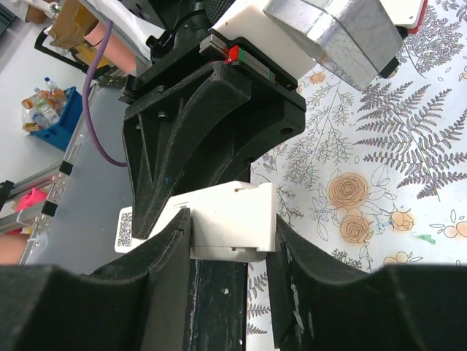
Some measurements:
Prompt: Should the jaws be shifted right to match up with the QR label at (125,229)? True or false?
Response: false

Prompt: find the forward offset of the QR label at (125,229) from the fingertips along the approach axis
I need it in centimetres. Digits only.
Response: 2.2

